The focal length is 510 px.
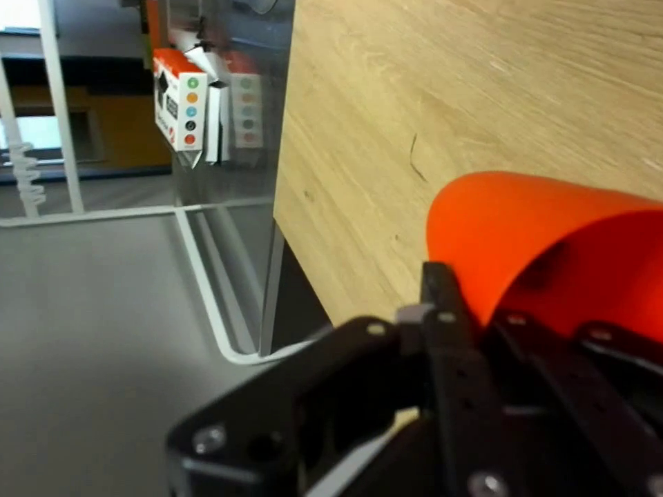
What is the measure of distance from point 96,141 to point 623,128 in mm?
2105

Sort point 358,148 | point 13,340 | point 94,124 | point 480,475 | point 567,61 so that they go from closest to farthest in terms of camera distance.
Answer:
point 480,475 < point 567,61 < point 358,148 < point 13,340 < point 94,124

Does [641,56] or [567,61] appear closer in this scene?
[641,56]

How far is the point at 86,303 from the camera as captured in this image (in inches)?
41.40

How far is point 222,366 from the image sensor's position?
977 mm

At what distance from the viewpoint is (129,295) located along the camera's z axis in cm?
109.0

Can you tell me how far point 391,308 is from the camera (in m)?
0.48

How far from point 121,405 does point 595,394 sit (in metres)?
0.92

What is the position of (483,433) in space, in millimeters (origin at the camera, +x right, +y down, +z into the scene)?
(24, 29, 78)

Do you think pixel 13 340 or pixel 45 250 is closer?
pixel 13 340

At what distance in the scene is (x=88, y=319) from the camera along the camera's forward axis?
1019 mm

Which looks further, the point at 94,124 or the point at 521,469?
the point at 94,124

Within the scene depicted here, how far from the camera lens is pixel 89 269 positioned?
1133 millimetres

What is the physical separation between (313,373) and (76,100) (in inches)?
100.70

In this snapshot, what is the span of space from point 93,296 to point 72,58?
5.477 feet

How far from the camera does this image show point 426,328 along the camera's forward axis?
122mm

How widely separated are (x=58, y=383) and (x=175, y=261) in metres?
0.39

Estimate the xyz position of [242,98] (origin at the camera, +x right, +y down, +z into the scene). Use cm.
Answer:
(-14.9, -25.3, 85.9)

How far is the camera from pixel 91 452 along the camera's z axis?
2.638 feet

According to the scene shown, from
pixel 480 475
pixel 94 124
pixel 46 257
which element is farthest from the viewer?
pixel 94 124

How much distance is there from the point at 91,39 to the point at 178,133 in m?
1.64

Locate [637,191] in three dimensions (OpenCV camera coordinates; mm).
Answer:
(150, -28, 244)

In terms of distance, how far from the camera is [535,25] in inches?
11.22
